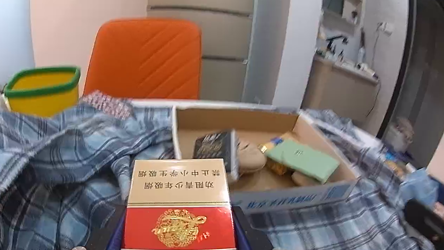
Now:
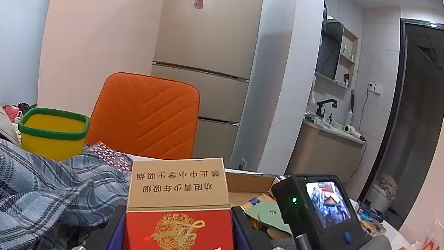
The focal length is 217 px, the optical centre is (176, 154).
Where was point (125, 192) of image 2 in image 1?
[124, 136]
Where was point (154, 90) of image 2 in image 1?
[150, 31]
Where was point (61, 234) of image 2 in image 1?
[53, 198]
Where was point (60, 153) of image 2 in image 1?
[49, 108]
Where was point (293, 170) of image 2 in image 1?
[309, 105]
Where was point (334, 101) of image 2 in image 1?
[344, 38]
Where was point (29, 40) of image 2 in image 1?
[17, 15]
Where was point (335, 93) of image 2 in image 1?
[344, 29]
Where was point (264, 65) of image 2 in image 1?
[266, 1]
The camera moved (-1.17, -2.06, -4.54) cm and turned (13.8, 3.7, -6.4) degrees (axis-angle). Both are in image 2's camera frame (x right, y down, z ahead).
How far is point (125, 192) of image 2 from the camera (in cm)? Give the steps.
In image 1: (124, 136)
Lens distortion: small
Without the rotation = (124, 136) rotated by (-13.8, -3.7, 6.4) degrees = (108, 182)
Shift in x = 108 − 125 = -17 px
Pixels from centre = 108 − 176 = -68 px
Depth = (focal length × move right − pixels from centre × move ahead) / shift = (217 × (-1.17) − (-68) × (-4.54)) / (-17) = (-253.89 − 308.72) / (-17) = -562.61 / (-17) = 33.1 cm
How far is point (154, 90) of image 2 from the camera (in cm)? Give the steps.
In image 1: (150, 31)
Lens distortion: too large to triangulate
Depth ≈ 67.4 cm
